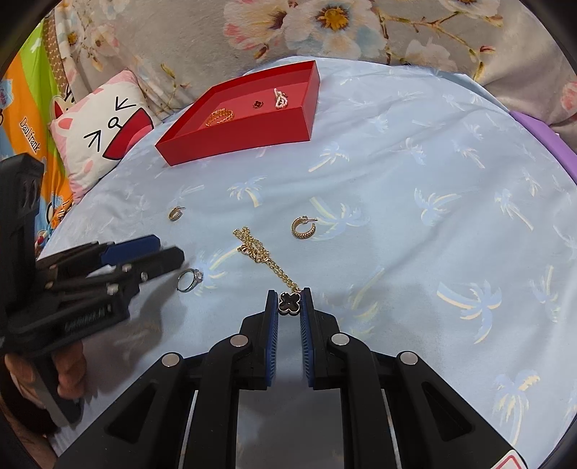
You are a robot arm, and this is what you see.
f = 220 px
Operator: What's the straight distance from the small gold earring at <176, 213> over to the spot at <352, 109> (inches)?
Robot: About 11.2 in apart.
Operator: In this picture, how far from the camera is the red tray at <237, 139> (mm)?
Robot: Somewhere near 266 mm.
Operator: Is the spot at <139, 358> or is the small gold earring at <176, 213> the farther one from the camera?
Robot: The small gold earring at <176, 213>, by depth.
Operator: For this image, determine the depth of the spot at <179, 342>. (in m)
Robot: Close to 0.127 m.
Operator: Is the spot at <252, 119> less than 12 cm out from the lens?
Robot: no
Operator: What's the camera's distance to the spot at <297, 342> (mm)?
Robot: 114 mm or so.
